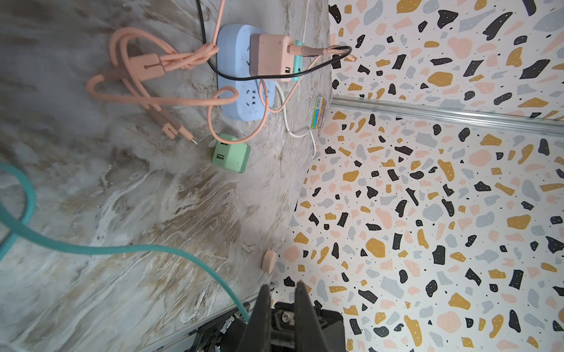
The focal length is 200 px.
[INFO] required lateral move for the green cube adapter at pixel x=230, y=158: Left.
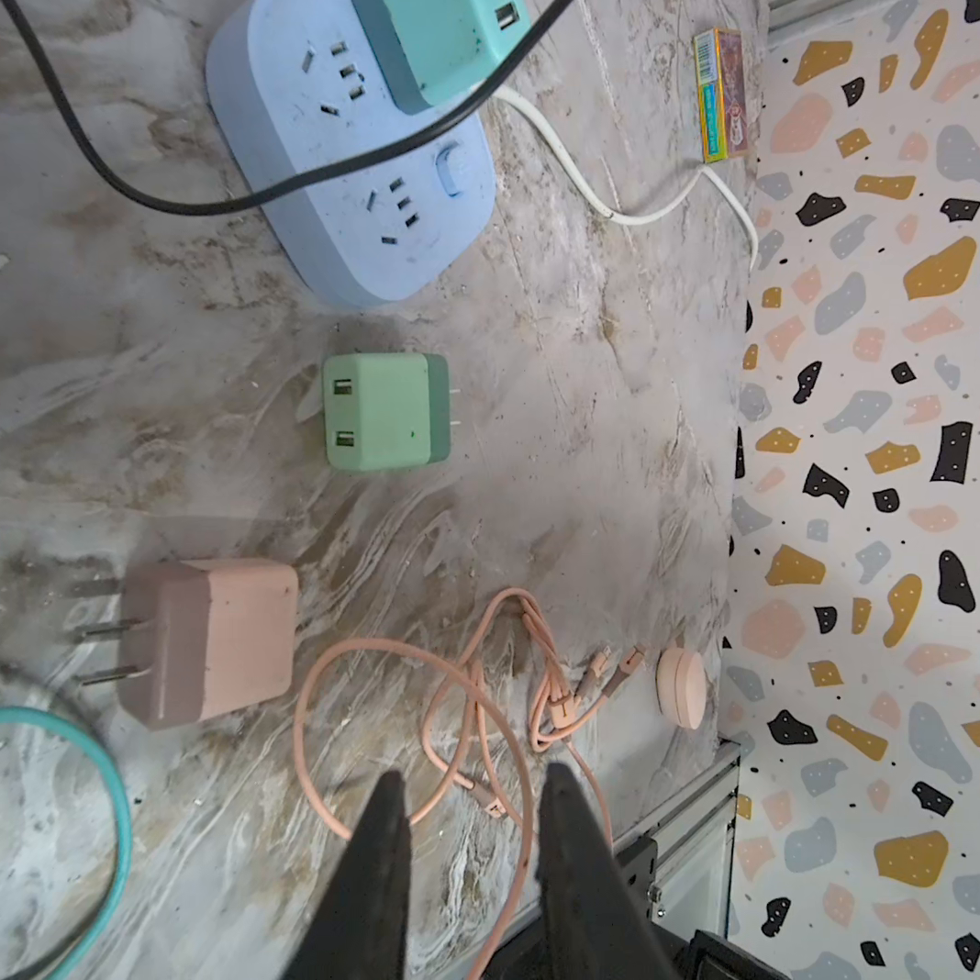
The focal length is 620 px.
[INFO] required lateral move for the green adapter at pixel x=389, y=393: Left.
